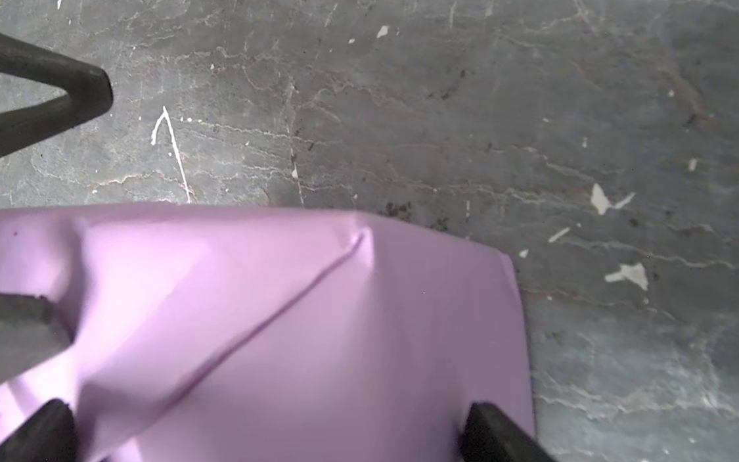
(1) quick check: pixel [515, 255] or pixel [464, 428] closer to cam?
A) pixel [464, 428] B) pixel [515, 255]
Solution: A
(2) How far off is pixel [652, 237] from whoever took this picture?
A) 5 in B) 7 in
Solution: B
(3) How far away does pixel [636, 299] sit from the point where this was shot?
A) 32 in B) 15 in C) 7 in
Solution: C
